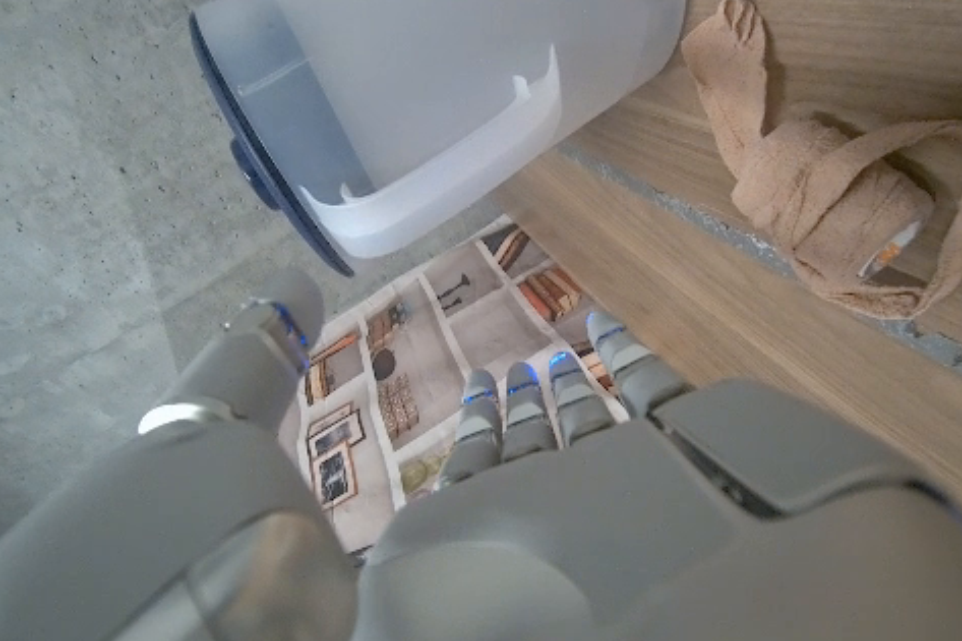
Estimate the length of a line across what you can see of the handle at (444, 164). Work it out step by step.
True size ≈ 13.8 cm
Edges: (327, 231), (561, 98)
Size in the image = √((561 - 327)² + (231 - 98)²) = 269 px
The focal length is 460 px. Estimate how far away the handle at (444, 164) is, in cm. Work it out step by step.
Distance from the camera = focal length × true size / size in the image = 460 × 13.8 / 269 = 23.6 cm
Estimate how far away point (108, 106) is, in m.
0.732
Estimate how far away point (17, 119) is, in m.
0.700
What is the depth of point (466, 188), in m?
0.231
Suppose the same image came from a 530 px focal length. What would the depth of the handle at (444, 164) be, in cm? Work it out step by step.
Distance from the camera = focal length × true size / size in the image = 530 × 13.8 / 269 = 27.2 cm
